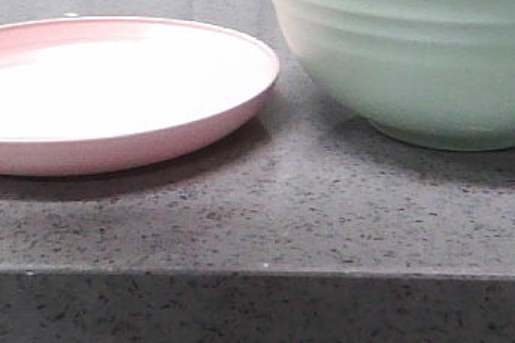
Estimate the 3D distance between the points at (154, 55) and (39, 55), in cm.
6.9
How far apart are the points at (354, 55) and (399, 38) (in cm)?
2.4
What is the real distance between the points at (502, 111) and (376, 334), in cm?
10.2
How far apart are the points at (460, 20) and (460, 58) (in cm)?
1.6
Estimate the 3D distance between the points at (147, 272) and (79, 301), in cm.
2.7
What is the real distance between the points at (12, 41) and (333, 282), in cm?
28.2
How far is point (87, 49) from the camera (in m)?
0.454
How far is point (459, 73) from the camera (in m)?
0.278
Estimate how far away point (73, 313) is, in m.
0.259
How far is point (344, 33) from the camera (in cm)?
29.2
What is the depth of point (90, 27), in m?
0.456
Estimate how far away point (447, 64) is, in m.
0.276
